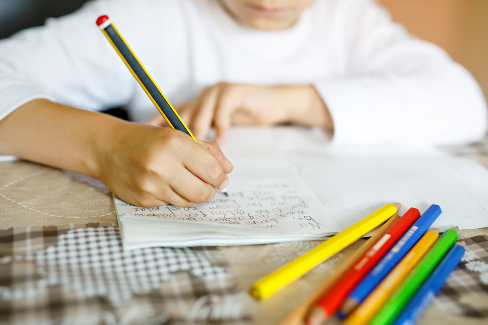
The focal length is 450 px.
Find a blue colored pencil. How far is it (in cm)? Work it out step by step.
Pixel: (390, 261)
Edges: (338, 316), (438, 206)
Apparent span = sqrt((438 - 338)^2 + (316 - 206)^2) = 149 px
Real span: about 9.1 cm
Distance from the camera = focal length * real span / apparent span = 450 * 9.1 / 149 = 27.5 cm
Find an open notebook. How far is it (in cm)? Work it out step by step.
Pixel: (233, 214)
Edges: (122, 227), (323, 206)
Apparent span = sqrt((323 - 122)^2 + (227 - 206)^2) = 202 px
Real span: about 15.0 cm
Distance from the camera = focal length * real span / apparent span = 450 * 15.0 / 202 = 33.4 cm
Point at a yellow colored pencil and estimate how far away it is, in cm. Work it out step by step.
Pixel: (321, 253)
Edges: (252, 295), (400, 203)
Apparent span = sqrt((400 - 252)^2 + (295 - 203)^2) = 174 px
Real span: about 11.0 cm
Distance from the camera = focal length * real span / apparent span = 450 * 11.0 / 174 = 28.4 cm
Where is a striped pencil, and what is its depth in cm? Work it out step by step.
Pixel: (143, 78)
Edges: (99, 16), (228, 194)
Apparent span = sqrt((228 - 99)^2 + (194 - 16)^2) = 220 px
Real span: about 16.2 cm
Distance from the camera = focal length * real span / apparent span = 450 * 16.2 / 220 = 33.1 cm
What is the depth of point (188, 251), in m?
0.304
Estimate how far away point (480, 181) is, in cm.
41.0
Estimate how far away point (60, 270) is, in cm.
27.5
